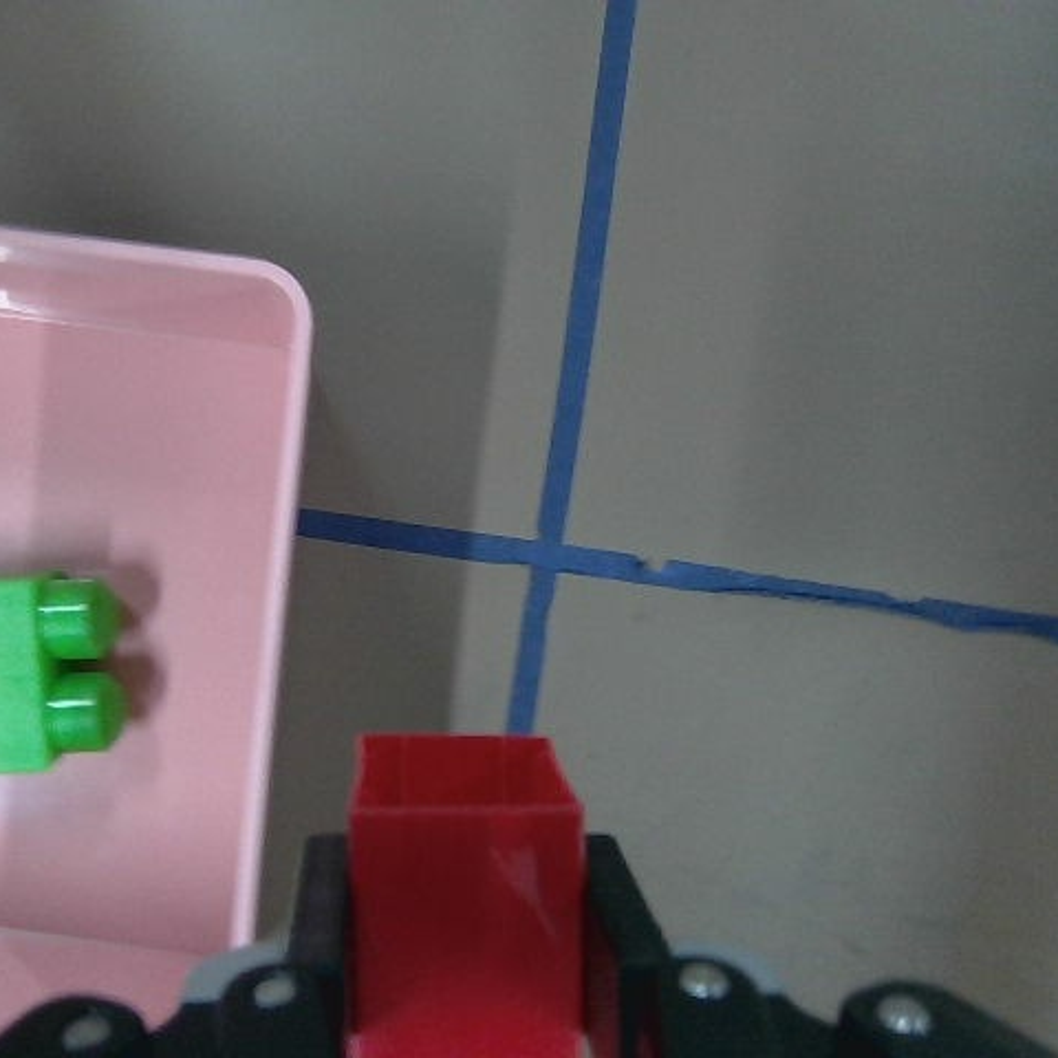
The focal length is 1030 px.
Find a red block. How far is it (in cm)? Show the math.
Pixel: (463, 851)
Endpoints: (349, 895), (585, 895)
Size in the image = 585 - 349 = 236 px
Real size ~ 3.1 cm
Distance from the camera = focal length * real size / size in the image = 1030 * 3.1 / 236 = 13.5 cm
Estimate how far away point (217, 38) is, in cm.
35.2
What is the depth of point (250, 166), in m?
0.354
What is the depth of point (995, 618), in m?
0.357
